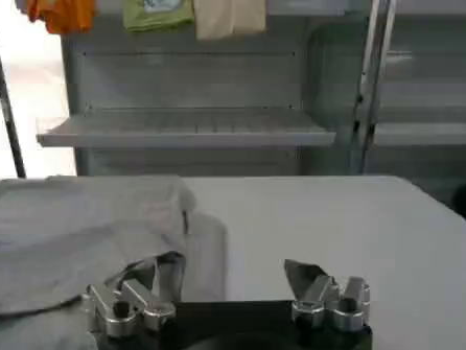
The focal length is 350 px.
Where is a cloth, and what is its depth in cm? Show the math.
Location: (226, 18)
Endpoints: (195, 19), (265, 19)
Apparent size = 265 - 195 = 70 px
Physical size: about 18.8 cm
Distance = focal length * physical size / apparent size = 350 * 18.8 / 70 = 94.0 cm
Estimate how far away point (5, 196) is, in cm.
45.6
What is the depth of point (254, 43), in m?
1.289
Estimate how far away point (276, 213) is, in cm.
41.0
